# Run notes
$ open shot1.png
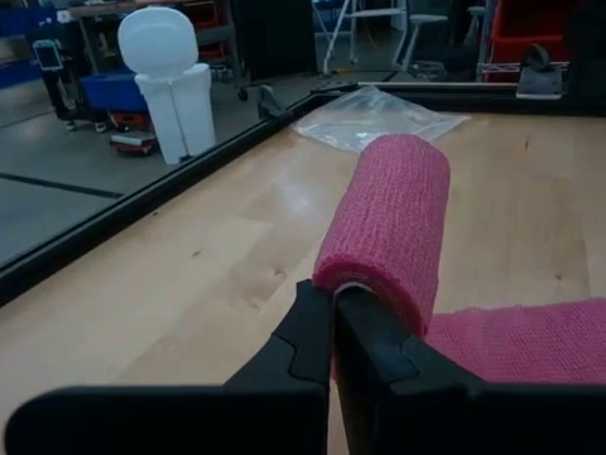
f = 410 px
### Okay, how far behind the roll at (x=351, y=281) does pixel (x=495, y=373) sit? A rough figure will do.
9 cm

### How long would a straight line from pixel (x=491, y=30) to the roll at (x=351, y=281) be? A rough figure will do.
186 cm

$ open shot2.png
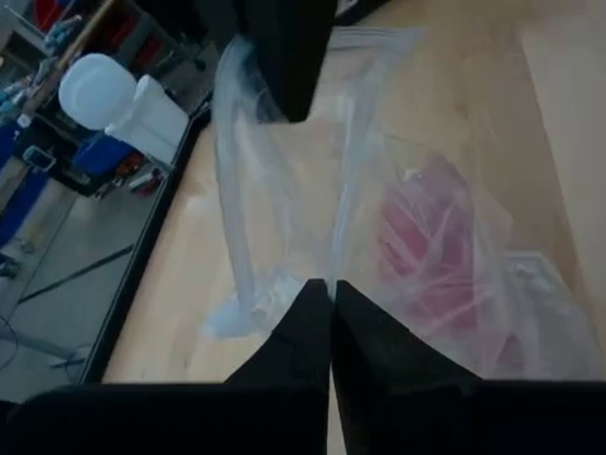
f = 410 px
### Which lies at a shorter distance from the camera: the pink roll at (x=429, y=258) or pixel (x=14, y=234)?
the pink roll at (x=429, y=258)

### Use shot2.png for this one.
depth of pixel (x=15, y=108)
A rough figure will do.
324 cm

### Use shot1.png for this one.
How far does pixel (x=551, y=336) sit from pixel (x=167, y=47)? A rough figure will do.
247 cm

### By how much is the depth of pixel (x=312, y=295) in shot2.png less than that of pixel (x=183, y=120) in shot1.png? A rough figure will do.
249 cm

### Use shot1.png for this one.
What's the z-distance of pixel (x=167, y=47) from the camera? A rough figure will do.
226 cm

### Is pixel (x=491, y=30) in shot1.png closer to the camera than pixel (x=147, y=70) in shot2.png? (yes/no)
yes

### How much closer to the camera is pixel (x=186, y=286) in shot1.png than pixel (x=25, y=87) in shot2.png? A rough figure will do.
298 cm

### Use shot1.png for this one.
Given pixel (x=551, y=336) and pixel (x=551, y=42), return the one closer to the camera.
pixel (x=551, y=336)

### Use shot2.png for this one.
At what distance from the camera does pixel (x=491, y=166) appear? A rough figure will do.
26 cm

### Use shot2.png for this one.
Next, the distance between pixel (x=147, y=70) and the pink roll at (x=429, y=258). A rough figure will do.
439 cm

